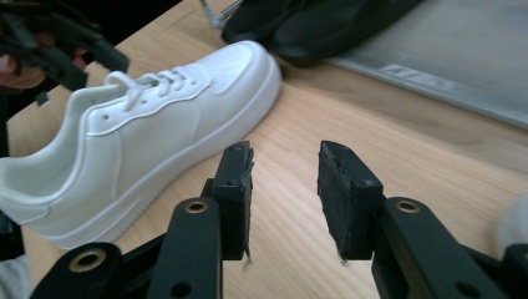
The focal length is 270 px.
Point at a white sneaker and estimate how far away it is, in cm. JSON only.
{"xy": [147, 125], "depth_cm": 22.0}
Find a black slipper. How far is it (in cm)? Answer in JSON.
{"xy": [333, 24], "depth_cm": 29.4}
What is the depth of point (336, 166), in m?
0.087
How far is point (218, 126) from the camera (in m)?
0.258
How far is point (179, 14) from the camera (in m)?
0.536
